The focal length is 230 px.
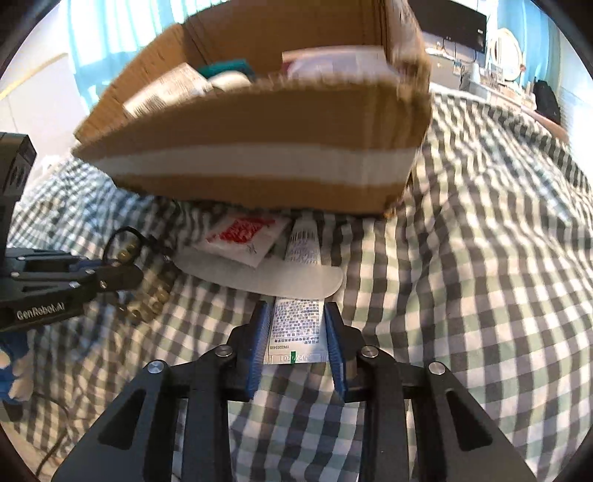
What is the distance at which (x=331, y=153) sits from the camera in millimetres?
101

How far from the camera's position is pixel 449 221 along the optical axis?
133 millimetres

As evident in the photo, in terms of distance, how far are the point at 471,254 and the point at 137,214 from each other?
0.308 meters

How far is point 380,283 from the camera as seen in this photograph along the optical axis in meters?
0.147

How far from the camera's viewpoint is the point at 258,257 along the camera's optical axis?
169mm

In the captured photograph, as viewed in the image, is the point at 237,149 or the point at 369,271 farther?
the point at 369,271

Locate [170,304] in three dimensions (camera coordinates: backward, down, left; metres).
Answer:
(-0.171, 0.048, 0.108)

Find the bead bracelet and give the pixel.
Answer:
(148, 296)

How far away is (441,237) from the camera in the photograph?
13.3 centimetres

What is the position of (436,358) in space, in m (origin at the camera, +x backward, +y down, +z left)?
(-0.098, 0.060, -0.076)

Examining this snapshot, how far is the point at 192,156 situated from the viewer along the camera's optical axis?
12.2cm

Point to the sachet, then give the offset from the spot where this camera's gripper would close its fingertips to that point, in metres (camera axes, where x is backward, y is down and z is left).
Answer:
(241, 237), offset (-0.053, -0.045, 0.046)

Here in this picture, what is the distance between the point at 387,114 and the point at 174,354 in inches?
7.83

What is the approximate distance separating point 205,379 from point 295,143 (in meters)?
0.103

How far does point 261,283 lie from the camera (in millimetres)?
155

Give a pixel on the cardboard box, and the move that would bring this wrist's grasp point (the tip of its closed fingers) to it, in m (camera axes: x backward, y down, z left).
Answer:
(259, 163), offset (0.010, -0.083, 0.022)

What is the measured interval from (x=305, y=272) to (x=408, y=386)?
10.5 centimetres

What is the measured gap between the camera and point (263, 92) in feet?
0.237

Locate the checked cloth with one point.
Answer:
(481,278)

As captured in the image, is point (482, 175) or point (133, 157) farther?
point (482, 175)

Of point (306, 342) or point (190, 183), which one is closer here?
point (306, 342)
